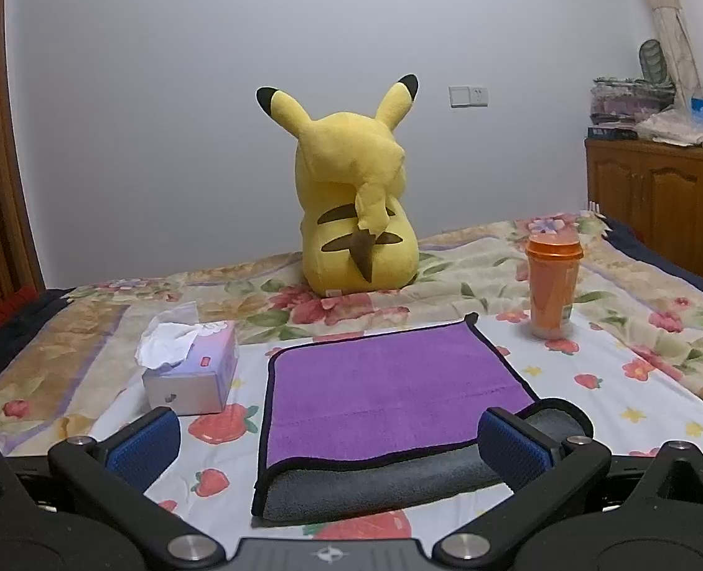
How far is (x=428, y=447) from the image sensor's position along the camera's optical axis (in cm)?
39.2

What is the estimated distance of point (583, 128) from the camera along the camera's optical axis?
6.242 ft

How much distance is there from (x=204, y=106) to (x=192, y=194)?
366 millimetres

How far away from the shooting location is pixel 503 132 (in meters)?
1.881

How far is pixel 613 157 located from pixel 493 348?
1633 mm

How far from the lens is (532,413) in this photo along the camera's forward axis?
0.401 m

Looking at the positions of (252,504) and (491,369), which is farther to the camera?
(491,369)

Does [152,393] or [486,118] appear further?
[486,118]

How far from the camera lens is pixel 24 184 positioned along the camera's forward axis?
1660mm

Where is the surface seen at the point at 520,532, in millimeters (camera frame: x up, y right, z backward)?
(-38, 27, -62)

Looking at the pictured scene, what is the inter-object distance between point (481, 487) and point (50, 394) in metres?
0.589

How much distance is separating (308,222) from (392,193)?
0.187m

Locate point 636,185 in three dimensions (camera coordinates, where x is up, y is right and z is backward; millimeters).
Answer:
(423, 1178, -1617)

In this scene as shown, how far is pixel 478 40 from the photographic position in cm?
174.5

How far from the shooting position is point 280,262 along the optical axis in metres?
1.129

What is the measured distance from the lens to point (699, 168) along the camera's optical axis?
1.231m

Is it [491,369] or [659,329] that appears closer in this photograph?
[491,369]

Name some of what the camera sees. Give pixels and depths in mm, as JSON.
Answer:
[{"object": "tissue box", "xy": [191, 372], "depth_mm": 489}, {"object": "yellow Pikachu plush", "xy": [359, 216], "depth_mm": 846}, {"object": "orange cup", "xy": [552, 288], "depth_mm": 583}, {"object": "purple towel", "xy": [391, 390], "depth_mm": 520}]
